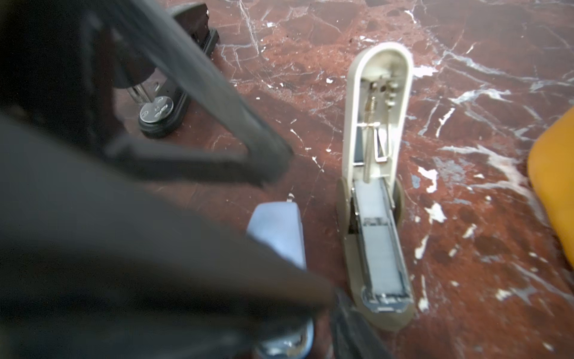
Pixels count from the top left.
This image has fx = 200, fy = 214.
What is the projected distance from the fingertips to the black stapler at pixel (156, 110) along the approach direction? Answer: 11.4 cm
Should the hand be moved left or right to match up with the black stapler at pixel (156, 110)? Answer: Left
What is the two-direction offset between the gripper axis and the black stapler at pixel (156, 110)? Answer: Left by 10.0 cm; up by 6.1 cm
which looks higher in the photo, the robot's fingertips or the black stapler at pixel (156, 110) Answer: The black stapler at pixel (156, 110)
